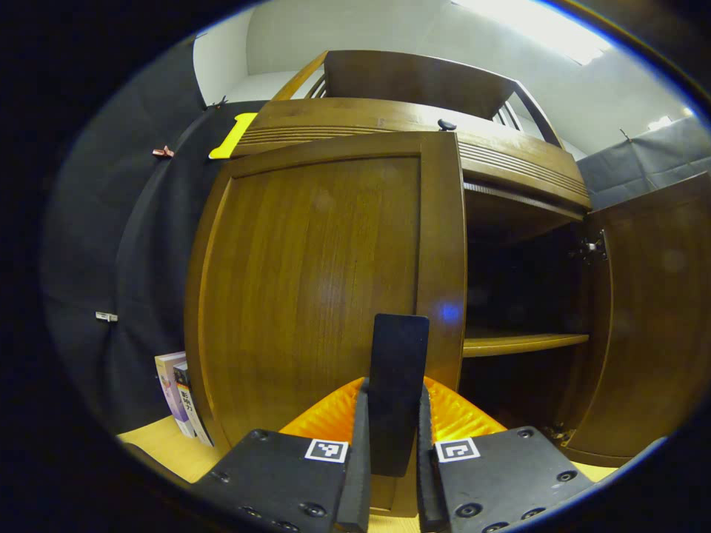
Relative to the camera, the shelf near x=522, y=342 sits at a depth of 240 millimeters.
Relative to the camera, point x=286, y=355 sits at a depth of 186 millimeters.
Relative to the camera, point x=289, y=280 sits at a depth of 199 millimeters.
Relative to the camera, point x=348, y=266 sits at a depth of 188 millimeters.
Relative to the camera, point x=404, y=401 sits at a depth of 114 millimeters.
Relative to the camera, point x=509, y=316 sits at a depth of 456 millimeters.
